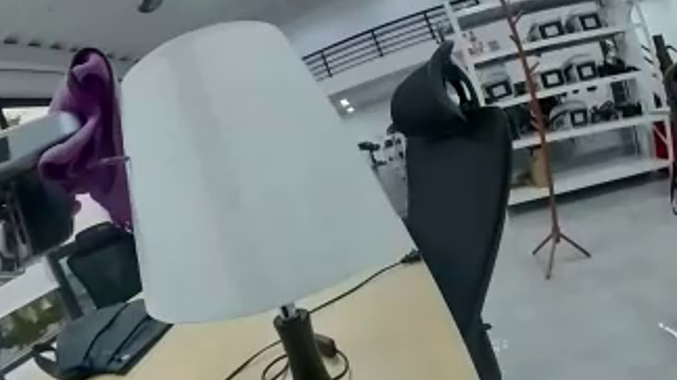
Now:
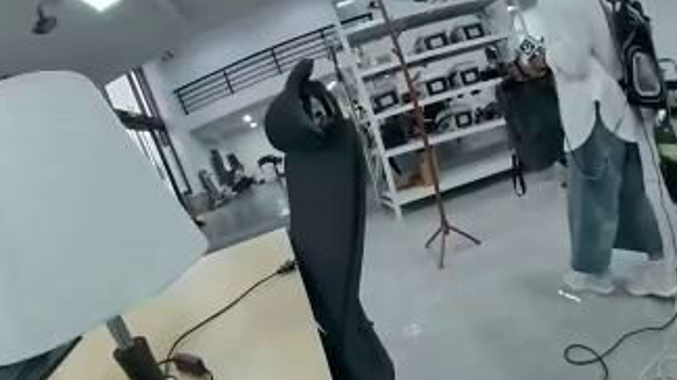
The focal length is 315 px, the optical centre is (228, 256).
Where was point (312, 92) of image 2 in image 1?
[447, 75]
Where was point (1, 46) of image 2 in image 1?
[106, 25]
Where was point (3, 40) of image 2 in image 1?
[109, 19]
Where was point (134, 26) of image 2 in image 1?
[237, 5]
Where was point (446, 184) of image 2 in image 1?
[559, 187]
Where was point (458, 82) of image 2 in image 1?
[574, 76]
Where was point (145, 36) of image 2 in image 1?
[246, 16]
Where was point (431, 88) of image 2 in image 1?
[546, 81]
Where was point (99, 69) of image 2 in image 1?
hidden
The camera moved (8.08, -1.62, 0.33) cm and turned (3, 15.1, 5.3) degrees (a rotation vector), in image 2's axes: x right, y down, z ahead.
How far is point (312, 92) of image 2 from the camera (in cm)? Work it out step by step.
Same point in image 1: (447, 75)
Lens distortion: too large to triangulate
Depth ≈ 59.7 cm
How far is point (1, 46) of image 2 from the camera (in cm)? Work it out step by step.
Same point in image 1: (106, 25)
Lens distortion: too large to triangulate
Depth ≈ 214.7 cm
